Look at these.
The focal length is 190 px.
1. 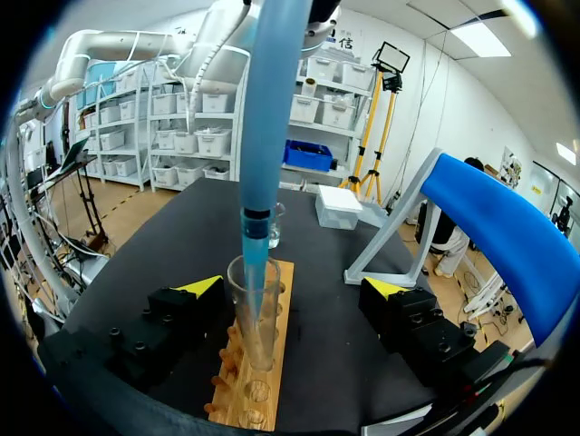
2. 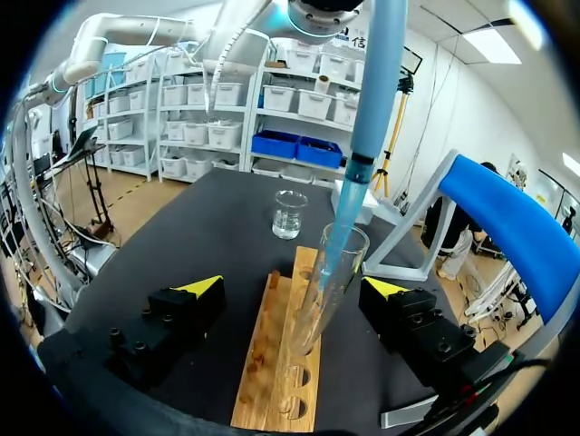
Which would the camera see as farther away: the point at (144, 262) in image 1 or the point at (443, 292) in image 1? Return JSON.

{"answer": "point at (443, 292) in image 1"}

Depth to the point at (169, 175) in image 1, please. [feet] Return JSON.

{"answer_ft": 6.0}

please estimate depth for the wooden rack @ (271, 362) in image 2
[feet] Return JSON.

{"answer_ft": 0.5}

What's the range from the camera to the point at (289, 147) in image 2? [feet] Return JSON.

{"answer_ft": 5.5}

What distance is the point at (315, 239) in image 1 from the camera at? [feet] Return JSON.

{"answer_ft": 1.4}

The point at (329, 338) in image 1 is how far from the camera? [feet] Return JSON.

{"answer_ft": 0.8}

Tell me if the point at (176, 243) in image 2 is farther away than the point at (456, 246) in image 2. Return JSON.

{"answer": false}

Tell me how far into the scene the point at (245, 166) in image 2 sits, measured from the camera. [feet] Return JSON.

{"answer_ft": 6.1}

